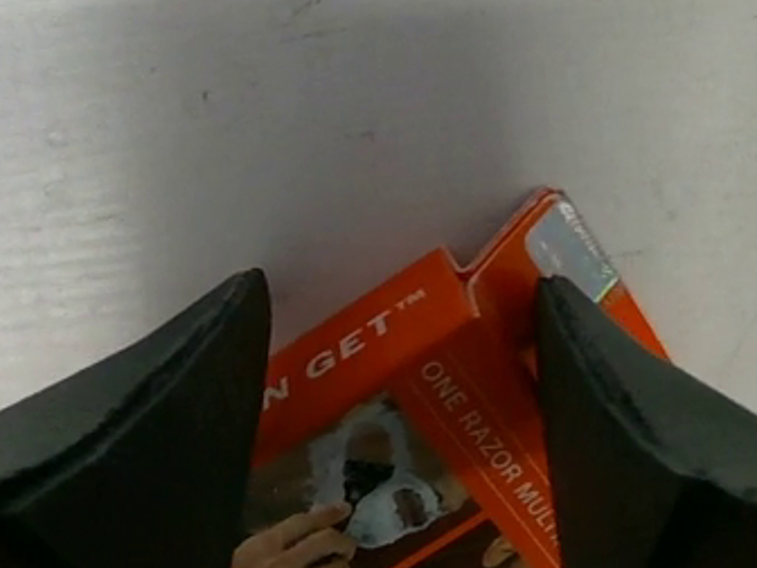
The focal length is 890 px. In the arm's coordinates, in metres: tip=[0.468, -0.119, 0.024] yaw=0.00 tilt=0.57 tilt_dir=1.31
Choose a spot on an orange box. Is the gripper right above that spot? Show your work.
Orange box: pixel (397, 506)
Spot straight below the gripper: (405, 290)
Gap right in the picture ≈ -0.004 m
Gap up in the picture ≈ -0.028 m
Picture right, in the arm's axes = (cos(yaw), sin(yaw)) = (cos(0.00), sin(0.00)) = (1.000, 0.000)
Picture up, in the arm's axes = (-sin(yaw), cos(yaw)) = (0.000, 1.000)
Move = gap right × picture right + gap up × picture up = -0.004 × (1.000, 0.000) + (-0.028) × (0.000, 1.000) = (-0.004, -0.028) m
Target = tip + move = (0.468, -0.119) + (-0.004, -0.028) = (0.464, -0.147) m
Length of the move = √((-0.004)² + (-0.028)²) = 0.028 m
Lined up (within 0.02 m)? 0.028 ≥ 0.02, so no
